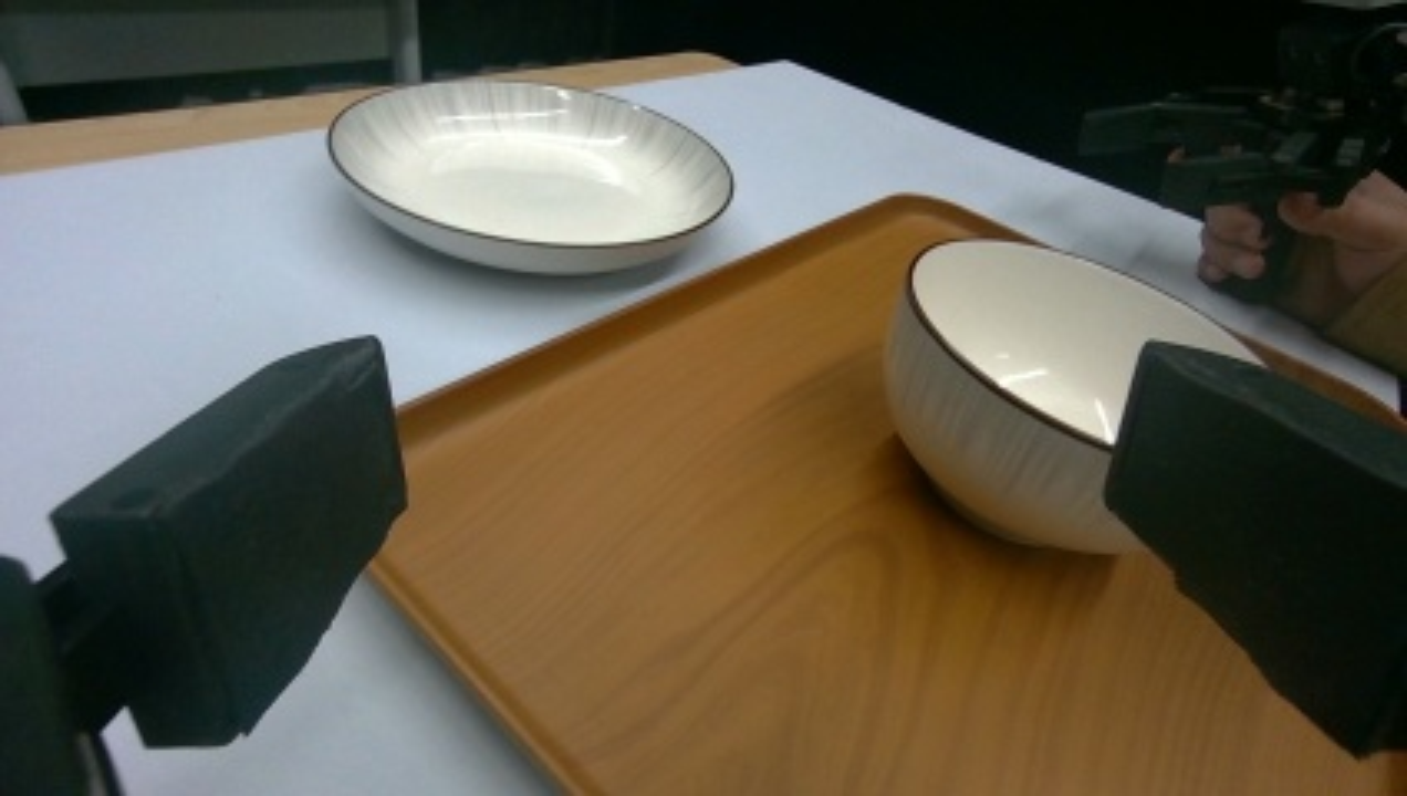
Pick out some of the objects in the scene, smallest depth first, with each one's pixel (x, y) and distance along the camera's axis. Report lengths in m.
1. brown wooden tray: [681, 542], 0.206 m
2. white bowl: [1010, 366], 0.264 m
3. white bowl: [499, 174], 0.363 m

